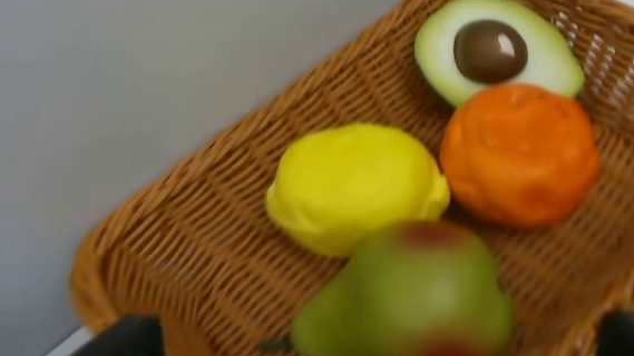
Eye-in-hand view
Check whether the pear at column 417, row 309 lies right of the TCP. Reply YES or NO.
YES.
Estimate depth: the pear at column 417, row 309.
Approximately 239 mm.
